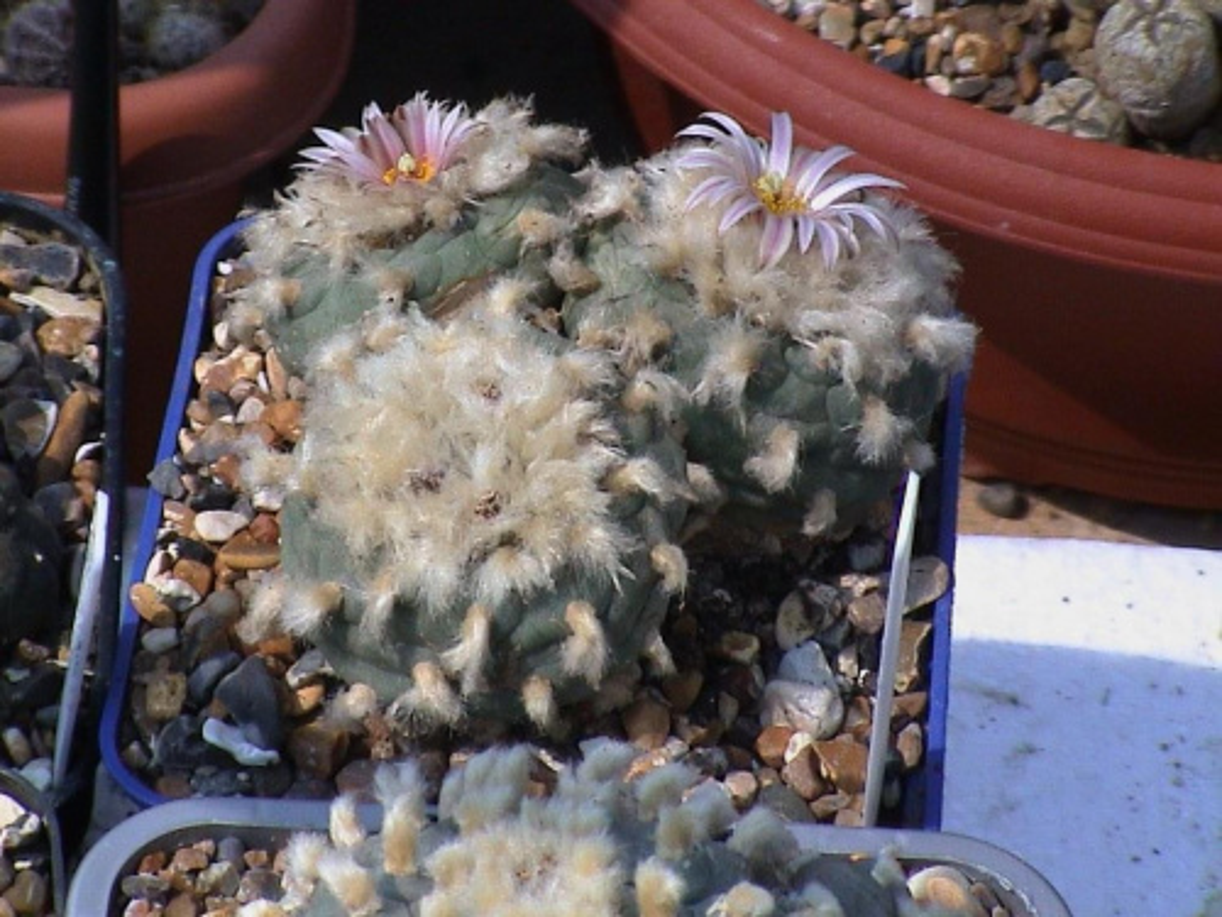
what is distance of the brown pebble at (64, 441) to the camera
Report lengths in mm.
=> 481 mm
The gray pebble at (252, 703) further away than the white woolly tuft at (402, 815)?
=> yep
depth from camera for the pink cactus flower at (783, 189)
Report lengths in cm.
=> 43.4 cm
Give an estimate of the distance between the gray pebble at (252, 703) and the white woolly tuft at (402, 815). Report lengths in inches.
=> 3.0 in
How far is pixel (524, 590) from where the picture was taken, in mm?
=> 384 mm
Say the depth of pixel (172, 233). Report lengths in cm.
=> 58.2 cm
